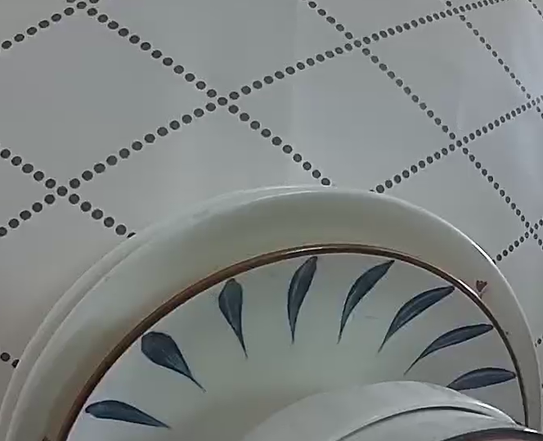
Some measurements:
### Could you work out the distance between the spot at (x=380, y=2) and the table cover at pixel (x=25, y=68)? Reply in plain English.
The distance from the spot at (x=380, y=2) to the table cover at pixel (x=25, y=68) is 13.8 cm.

### At what distance from the camera does the table cover at pixel (x=25, y=68) appear? Reply in plain English.
The table cover at pixel (x=25, y=68) appears at a camera distance of 14.6 cm.

### Please report the distance between the lens and the blue-leaf plate at pixel (x=271, y=346). Reply in plain English.
The blue-leaf plate at pixel (x=271, y=346) lies at roughly 14.9 cm from the camera.

### From the spot at (x=109, y=155), how far is the blue-leaf plate at pixel (x=271, y=346)? Reply in plain English.
The segment joining the spot at (x=109, y=155) and the blue-leaf plate at pixel (x=271, y=346) has a length of 8.0 cm.

### Estimate the true distance between the spot at (x=509, y=80) and the spot at (x=384, y=348). Reply in plain English.
Measured in 3D, the distance from the spot at (x=509, y=80) to the spot at (x=384, y=348) is 14.9 cm.

